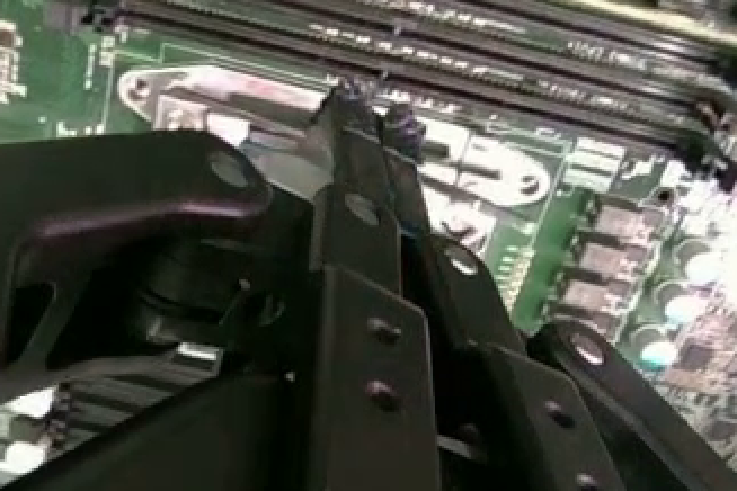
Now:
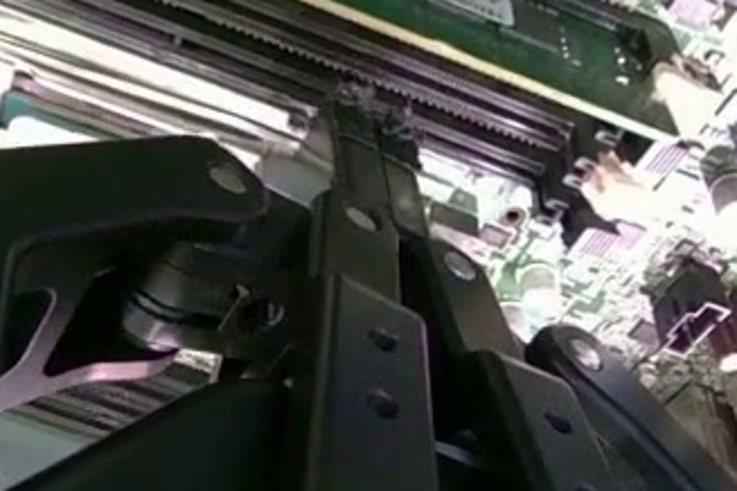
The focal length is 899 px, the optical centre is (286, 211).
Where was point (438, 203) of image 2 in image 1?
[600, 195]
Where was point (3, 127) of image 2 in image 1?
hidden
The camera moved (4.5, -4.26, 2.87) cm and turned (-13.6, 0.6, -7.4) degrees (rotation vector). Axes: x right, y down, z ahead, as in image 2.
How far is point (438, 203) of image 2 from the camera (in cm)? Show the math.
In image 1: (600, 195)
Lens distortion: small
Without the rotation = (600, 195) rotated by (13.6, -0.6, 7.4) degrees = (611, 19)
Shift in y = 19 − 203 = -184 px
Pixels from centre = 19 − 211 = -192 px
Depth = (focal length × move down − pixels from centre × move ahead) / shift = (899 × (-4.26) − (-192) × 2.87) / (-184) = (-3829.74 − (-551.04)) / (-184) = -3278.7 / (-184) = 17.8 cm
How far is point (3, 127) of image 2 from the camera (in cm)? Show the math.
In image 1: hidden, so can't triangulate
Depth by eye ≈ 17.2 cm
